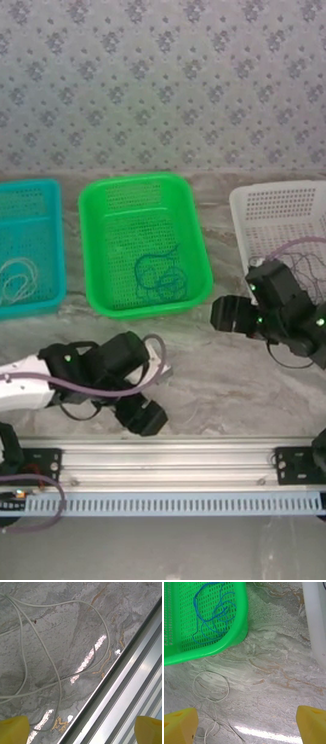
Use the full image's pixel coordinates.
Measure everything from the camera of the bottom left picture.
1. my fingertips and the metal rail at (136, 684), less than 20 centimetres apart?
yes
